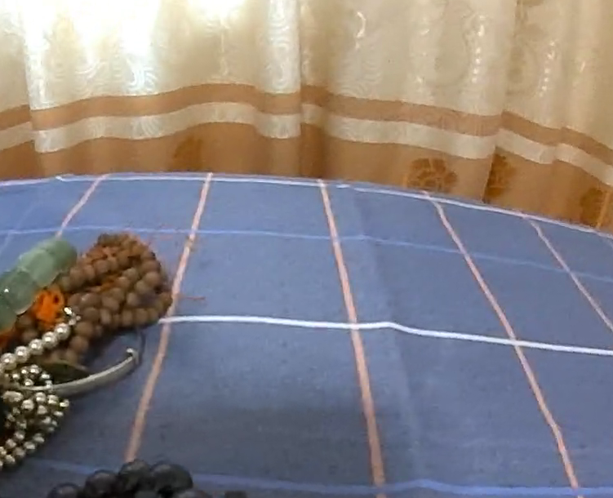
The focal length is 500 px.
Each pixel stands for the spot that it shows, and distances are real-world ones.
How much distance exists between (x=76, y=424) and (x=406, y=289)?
7.41 inches

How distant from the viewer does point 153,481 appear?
0.384 feet

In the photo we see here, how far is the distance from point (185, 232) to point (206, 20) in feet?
1.717

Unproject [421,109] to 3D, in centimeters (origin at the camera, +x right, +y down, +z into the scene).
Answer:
(17.6, -21.1, 71.3)

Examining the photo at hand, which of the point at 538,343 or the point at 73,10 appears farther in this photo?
the point at 73,10

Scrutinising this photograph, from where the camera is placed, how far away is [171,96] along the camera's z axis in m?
0.694

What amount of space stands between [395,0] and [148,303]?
0.613m

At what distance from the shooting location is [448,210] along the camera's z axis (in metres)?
0.395

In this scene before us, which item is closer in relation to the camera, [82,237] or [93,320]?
[93,320]

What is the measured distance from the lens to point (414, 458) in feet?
0.569

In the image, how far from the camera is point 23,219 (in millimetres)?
324

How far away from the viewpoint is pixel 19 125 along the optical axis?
71.4 cm

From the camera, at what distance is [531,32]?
0.702 meters

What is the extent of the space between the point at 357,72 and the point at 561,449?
611mm

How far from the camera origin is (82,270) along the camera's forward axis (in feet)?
0.707

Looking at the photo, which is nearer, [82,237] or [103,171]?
[82,237]

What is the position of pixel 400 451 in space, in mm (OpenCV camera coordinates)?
(38, 73, 175)

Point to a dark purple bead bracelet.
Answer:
[110, 489]
